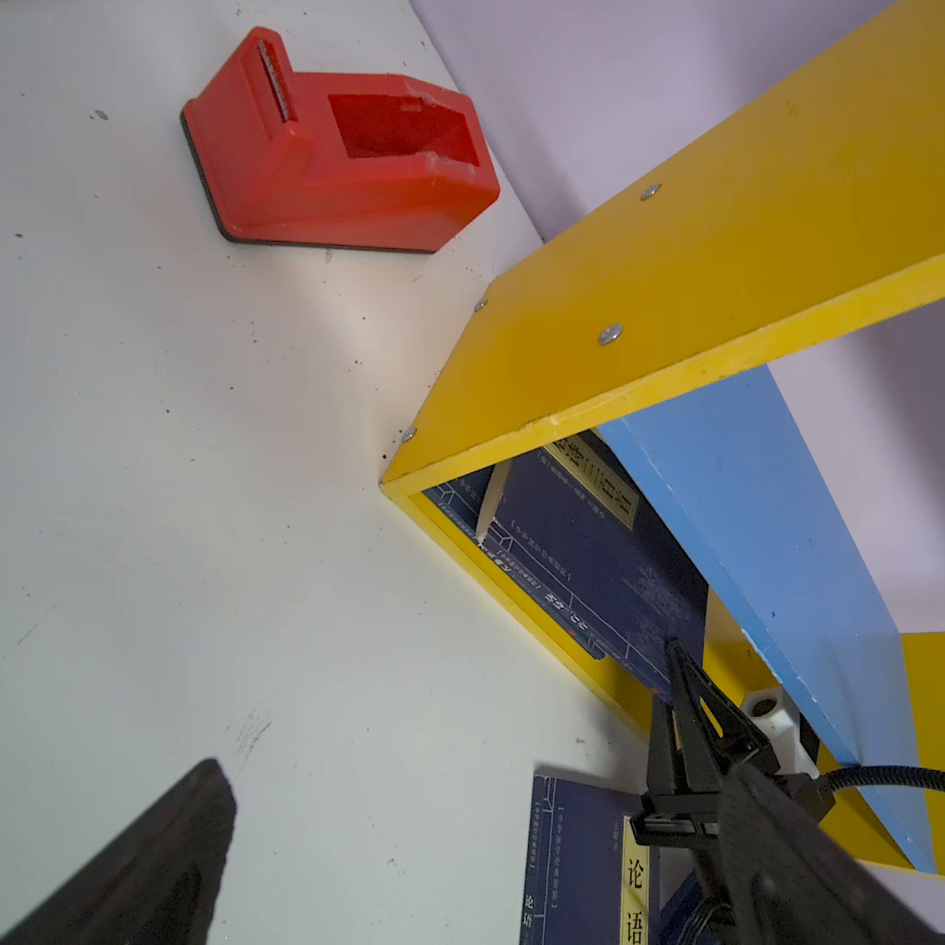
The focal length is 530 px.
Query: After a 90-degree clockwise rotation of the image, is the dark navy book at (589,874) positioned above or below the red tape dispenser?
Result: below
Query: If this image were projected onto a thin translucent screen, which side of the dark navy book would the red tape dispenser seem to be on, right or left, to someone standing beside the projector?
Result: left
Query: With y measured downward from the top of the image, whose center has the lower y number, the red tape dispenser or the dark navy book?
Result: the red tape dispenser
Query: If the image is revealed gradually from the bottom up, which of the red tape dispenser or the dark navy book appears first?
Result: the dark navy book
